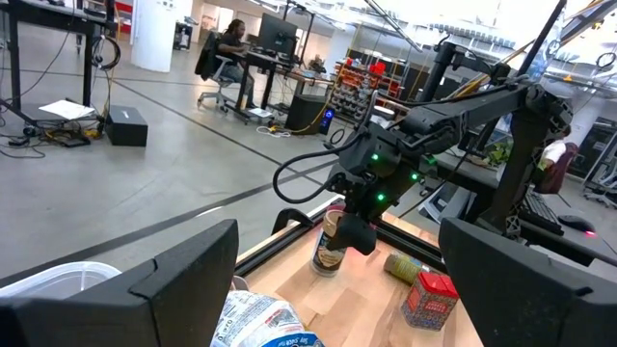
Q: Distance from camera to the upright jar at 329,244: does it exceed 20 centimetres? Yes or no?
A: yes
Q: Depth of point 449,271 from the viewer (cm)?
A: 10 centimetres from the camera.
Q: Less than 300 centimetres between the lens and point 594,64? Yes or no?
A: no
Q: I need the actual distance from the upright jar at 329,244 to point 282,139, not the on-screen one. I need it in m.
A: roughly 3.74 metres
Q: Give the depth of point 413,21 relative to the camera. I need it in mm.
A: About 4759 millimetres.
